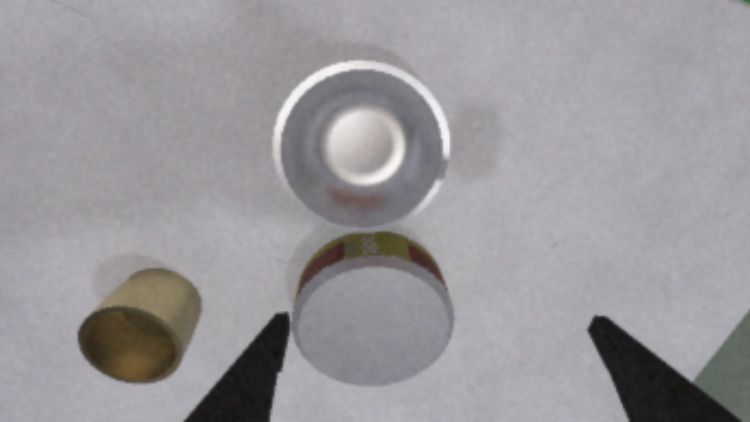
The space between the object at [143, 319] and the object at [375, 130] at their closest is 8.5 cm.
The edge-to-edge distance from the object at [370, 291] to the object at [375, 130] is 0.8 cm.
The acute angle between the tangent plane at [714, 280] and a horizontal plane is 0°.
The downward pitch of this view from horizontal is 66°.
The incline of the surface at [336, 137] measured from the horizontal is 0°.
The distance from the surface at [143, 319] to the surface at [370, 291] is 13.7 cm.
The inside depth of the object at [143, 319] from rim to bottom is 3.1 cm.
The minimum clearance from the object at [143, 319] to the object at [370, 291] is 5.4 cm.
